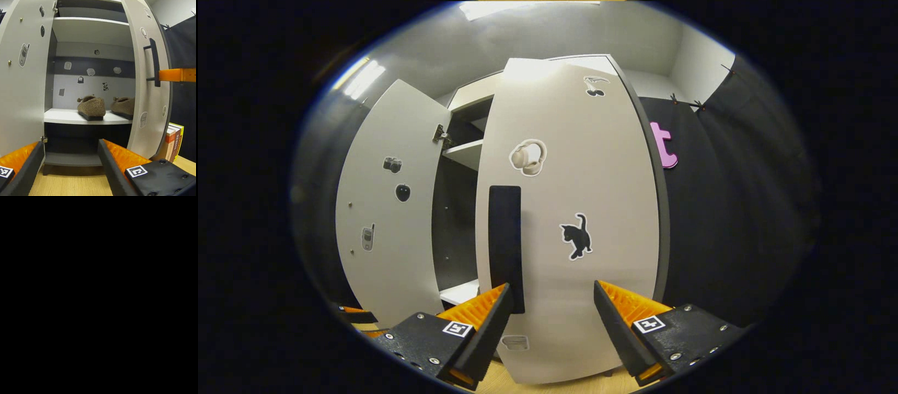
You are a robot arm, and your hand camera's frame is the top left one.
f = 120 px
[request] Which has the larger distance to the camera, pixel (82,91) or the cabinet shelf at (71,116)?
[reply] pixel (82,91)
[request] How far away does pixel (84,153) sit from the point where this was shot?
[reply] Close to 53.9 centimetres.
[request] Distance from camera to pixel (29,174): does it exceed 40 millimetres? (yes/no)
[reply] yes
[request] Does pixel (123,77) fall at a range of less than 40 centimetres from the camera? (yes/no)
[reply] no
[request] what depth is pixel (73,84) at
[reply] Roughly 67.7 centimetres from the viewpoint.
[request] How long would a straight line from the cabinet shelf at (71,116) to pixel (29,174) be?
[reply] About 41.0 centimetres apart.
